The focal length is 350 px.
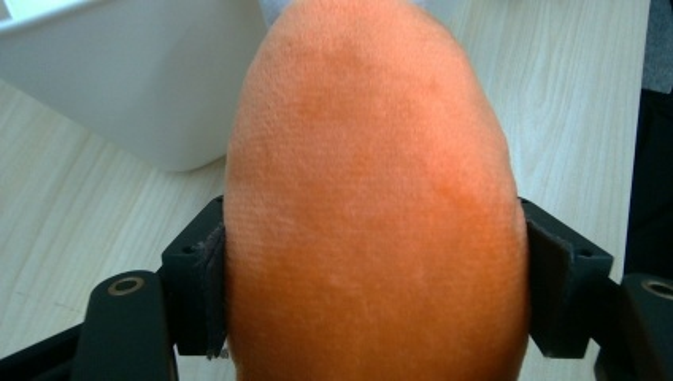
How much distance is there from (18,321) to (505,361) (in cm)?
27.9

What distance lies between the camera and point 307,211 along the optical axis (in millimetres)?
66

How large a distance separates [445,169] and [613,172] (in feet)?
0.788

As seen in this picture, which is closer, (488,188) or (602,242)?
(488,188)

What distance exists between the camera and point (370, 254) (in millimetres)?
64

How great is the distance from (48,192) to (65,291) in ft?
0.228

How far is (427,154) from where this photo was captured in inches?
2.60

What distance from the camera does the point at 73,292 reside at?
8.58 inches

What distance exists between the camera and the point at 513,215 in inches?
2.82

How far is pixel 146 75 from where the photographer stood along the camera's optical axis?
0.145m

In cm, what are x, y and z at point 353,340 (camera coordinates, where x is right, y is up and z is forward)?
(0.3, -2.7, 6.3)

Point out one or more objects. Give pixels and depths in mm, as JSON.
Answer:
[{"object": "bin", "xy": [119, 88], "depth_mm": 145}, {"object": "orange plush drumstick", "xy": [373, 207], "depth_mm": 65}]

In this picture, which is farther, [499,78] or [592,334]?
[499,78]

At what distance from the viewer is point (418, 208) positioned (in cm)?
6.5

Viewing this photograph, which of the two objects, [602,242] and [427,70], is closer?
[427,70]

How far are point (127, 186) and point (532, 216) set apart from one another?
9.62 inches

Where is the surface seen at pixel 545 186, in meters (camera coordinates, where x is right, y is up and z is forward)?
(0.142, 0.003, 0.233)

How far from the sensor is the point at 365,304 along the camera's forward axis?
0.208 ft
